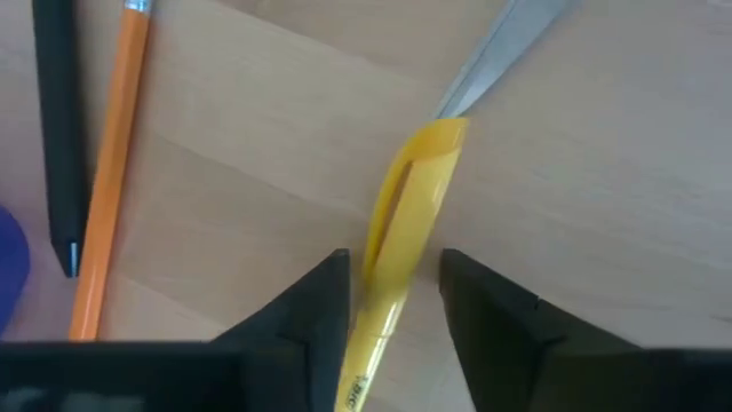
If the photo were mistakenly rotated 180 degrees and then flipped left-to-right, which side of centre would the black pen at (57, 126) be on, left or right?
Left
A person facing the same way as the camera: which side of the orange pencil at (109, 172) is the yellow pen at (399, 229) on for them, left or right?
Right
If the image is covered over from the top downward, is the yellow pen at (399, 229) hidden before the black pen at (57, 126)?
No
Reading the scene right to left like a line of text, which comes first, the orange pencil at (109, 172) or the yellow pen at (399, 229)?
The yellow pen
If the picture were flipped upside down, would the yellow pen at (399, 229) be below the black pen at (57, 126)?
No
